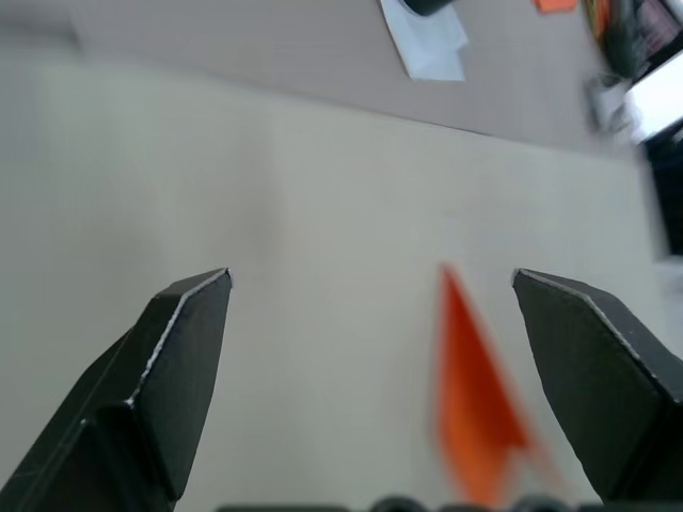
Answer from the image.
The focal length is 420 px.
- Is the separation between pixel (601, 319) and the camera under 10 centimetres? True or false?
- True.
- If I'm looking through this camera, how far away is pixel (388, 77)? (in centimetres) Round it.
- 23 centimetres.
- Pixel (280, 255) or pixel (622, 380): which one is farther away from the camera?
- Pixel (280, 255).
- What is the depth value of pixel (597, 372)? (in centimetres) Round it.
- 7 centimetres.
